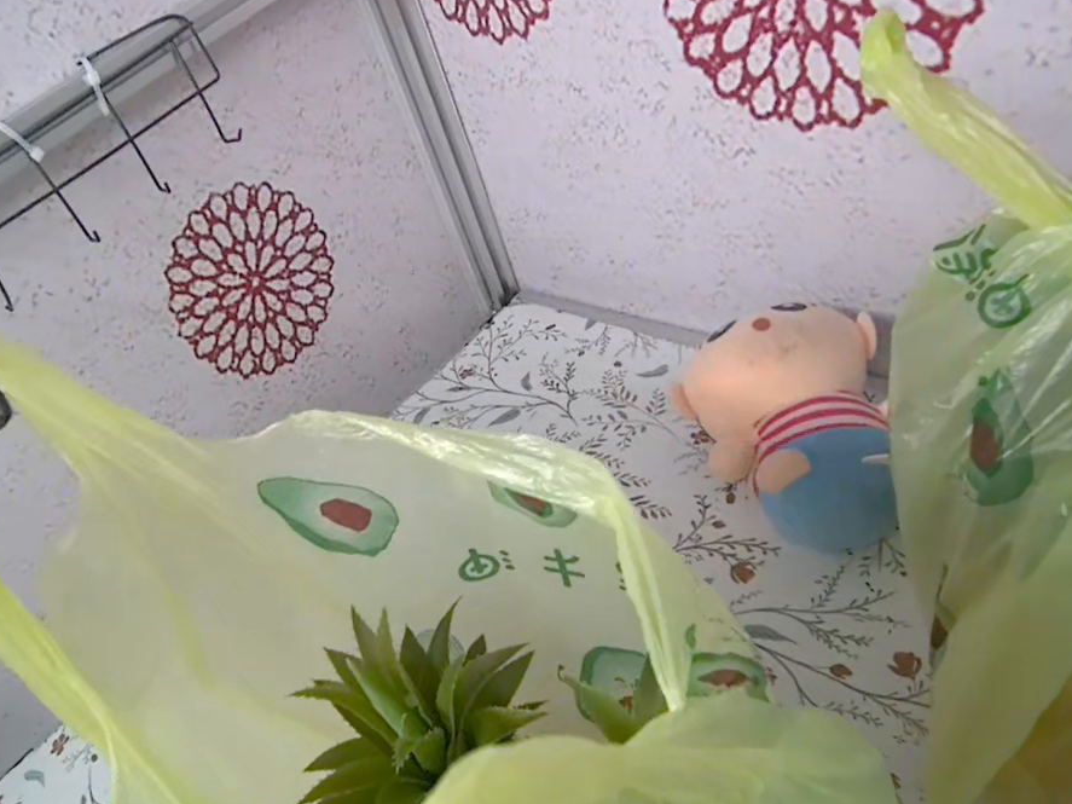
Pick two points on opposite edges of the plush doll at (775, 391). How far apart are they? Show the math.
Physical span ≈ 14.7 cm
Endpoints: (766, 308), (794, 542)
Span in the image = √((794 - 766)² + (542 - 308)²) = 236 px
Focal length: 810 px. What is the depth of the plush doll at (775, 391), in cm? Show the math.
Distance from the camera = focal length × physical span / span in the image = 810 × 14.7 / 236 = 50.5 cm
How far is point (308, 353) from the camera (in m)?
0.827
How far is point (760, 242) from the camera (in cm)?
63.8
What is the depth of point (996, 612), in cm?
32.0
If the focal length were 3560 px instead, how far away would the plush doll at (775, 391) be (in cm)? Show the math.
Distance from the camera = focal length × physical span / span in the image = 3560 × 14.7 / 236 = 221.7 cm
